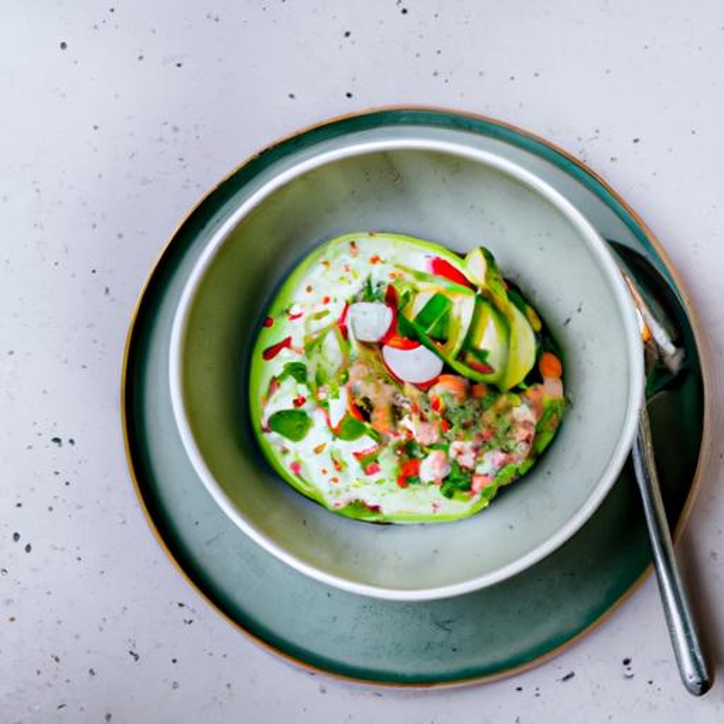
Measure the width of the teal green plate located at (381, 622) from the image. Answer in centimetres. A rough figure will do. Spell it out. Twenty-five centimetres.
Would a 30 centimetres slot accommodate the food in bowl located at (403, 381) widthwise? Yes.
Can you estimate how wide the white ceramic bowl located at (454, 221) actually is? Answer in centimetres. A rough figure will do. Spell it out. Twenty centimetres.
